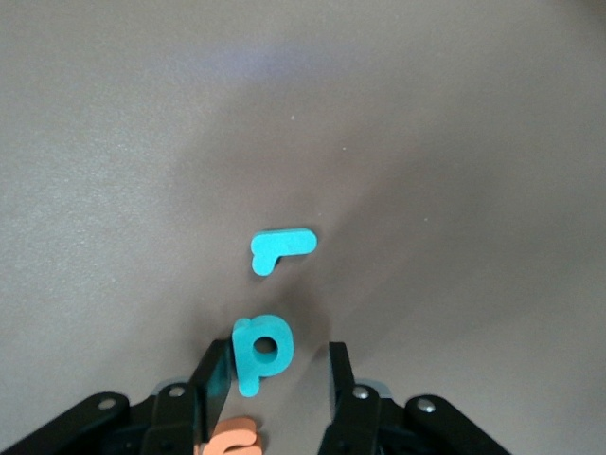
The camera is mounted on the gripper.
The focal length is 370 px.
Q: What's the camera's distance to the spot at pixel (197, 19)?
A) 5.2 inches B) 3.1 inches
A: A
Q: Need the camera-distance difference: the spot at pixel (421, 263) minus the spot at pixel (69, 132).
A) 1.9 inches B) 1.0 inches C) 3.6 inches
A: B
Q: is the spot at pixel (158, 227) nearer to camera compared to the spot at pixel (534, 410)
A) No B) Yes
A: B
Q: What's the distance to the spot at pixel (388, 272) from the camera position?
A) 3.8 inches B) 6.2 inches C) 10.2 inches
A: B
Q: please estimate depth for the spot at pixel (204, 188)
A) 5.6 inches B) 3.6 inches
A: A
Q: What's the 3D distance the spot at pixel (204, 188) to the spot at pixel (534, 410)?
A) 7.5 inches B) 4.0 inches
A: A
